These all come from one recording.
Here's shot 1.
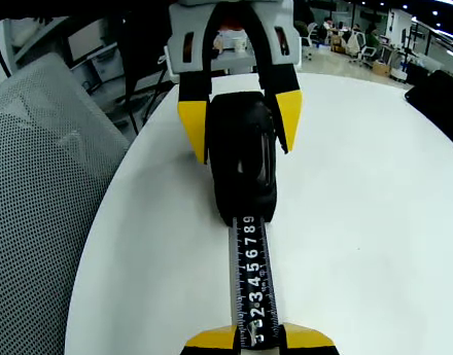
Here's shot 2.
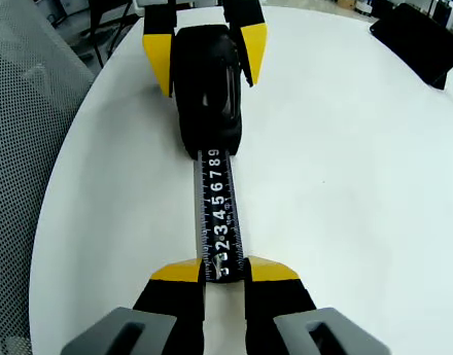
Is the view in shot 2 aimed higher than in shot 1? no
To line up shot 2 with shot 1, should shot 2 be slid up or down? down
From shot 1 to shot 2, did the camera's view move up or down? down
